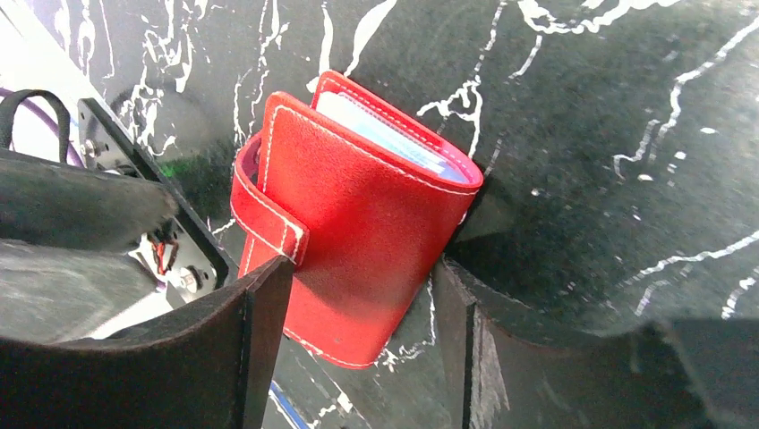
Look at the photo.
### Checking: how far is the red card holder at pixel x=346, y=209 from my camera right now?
about 129 millimeters

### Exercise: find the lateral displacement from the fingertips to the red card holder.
left by 3 millimeters

